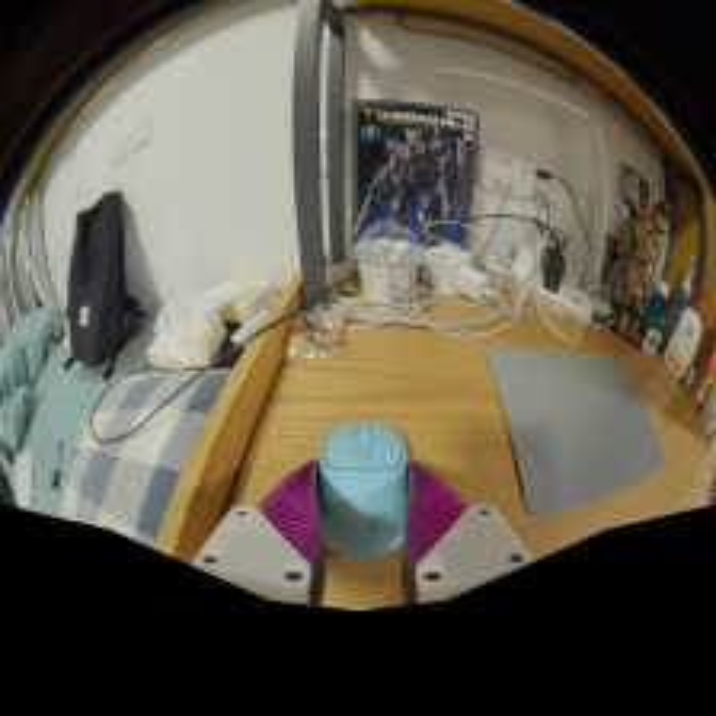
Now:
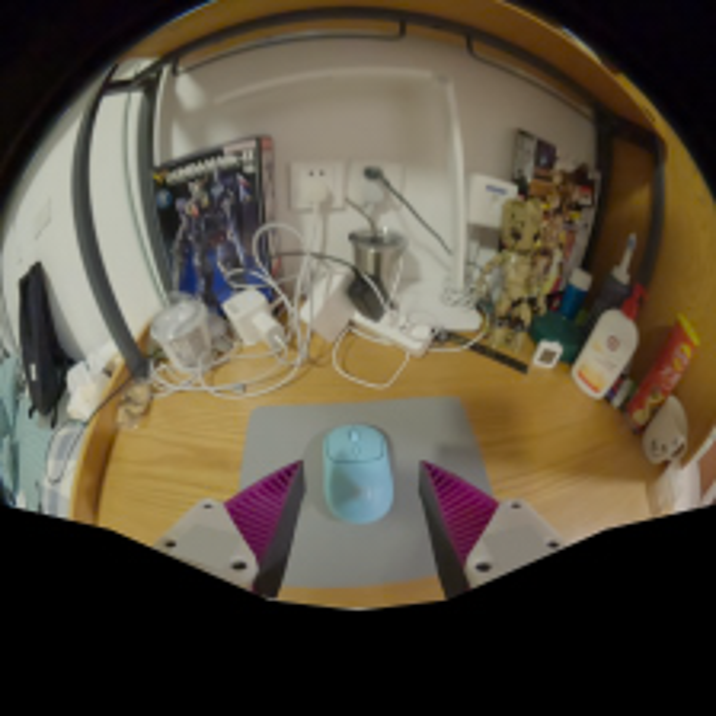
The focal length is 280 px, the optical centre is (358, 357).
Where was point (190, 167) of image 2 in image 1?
[407, 114]
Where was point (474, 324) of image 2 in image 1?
[607, 310]
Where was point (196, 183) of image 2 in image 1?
[414, 131]
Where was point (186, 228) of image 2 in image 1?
[393, 169]
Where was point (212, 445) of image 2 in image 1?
[457, 377]
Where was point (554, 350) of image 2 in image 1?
[656, 336]
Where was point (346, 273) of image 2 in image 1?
[544, 246]
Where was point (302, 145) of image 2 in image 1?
[491, 134]
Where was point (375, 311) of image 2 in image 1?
[558, 283]
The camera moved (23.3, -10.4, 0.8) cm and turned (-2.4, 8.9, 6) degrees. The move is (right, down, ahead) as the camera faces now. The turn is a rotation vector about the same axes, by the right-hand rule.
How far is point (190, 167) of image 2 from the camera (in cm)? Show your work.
Match in image 1: (407, 114)
Lens distortion: too large to triangulate
Depth by eye ~ 27.0 cm
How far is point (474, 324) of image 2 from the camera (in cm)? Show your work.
Match in image 1: (607, 310)
Lens distortion: too large to triangulate
Depth by eye ~ 44.2 cm
